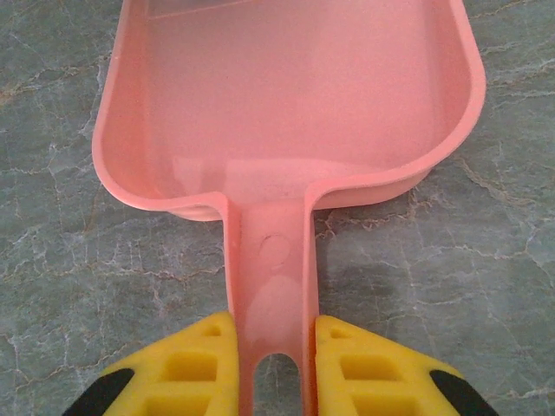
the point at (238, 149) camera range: 0.145 metres
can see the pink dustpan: YES
